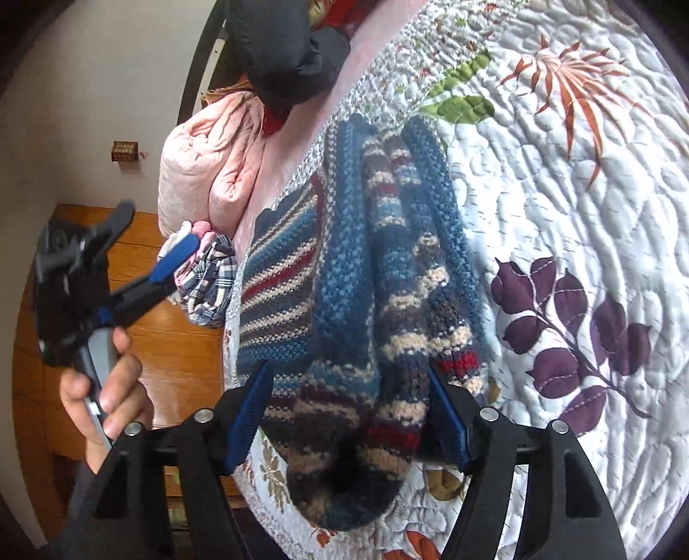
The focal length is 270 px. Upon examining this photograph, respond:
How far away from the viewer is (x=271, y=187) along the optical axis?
60.3cm

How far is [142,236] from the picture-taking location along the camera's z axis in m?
1.883

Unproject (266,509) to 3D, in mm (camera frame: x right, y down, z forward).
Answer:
(-156, 433, 378)

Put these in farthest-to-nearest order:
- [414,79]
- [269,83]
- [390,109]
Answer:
[269,83] > [390,109] > [414,79]

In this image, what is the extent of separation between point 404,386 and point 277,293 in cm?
14.5

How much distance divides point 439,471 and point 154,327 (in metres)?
2.250

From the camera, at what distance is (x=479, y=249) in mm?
123

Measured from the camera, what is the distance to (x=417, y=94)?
6.76 inches

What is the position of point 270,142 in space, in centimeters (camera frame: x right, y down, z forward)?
(-25.0, -50.8, 76.9)

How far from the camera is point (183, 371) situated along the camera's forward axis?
173.4 cm

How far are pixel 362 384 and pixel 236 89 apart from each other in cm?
118.1

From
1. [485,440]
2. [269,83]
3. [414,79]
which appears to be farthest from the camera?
[269,83]

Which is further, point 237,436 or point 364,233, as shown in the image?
point 364,233

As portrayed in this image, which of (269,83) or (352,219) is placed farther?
(269,83)

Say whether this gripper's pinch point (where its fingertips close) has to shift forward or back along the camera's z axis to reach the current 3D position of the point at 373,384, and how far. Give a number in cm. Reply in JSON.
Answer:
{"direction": "back", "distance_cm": 3.1}

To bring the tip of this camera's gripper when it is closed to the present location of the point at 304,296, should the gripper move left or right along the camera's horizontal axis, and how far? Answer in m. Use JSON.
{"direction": "left", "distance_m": 0.029}

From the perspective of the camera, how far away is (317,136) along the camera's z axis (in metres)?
0.371

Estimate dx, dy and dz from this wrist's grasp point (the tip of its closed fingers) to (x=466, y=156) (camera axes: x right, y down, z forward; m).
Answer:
(0.073, -0.119, 0.003)

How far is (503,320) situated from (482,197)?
0.067m

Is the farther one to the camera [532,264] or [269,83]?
[269,83]

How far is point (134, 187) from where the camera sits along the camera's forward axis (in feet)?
5.371

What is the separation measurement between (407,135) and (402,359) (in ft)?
0.470

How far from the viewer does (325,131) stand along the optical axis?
0.349 m

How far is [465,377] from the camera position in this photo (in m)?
0.097

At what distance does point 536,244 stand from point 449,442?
9.2 centimetres

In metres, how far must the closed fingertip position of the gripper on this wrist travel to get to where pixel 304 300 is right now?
0.067

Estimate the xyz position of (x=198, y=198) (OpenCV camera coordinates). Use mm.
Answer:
(-504, -326, 772)
